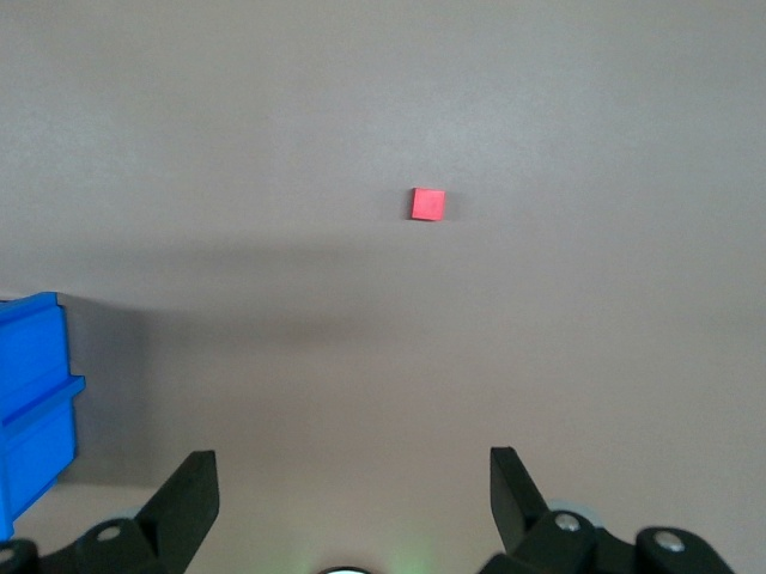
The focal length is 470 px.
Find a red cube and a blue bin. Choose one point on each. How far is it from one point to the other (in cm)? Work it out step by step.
Red cube: at (430, 203), depth ≈ 54.7 cm
Blue bin: at (30, 383), depth ≈ 53.9 cm
Gap in the image plane ≈ 51.6 cm
Depth gap = 54.7 − 53.9 = 0.8 cm
Total distance = √(gap in the image plane² + depth gap²) = √(51.6² + 0.8²) = 51.6 cm
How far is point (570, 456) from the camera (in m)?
0.655
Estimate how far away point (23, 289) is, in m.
0.596
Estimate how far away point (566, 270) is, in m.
0.597
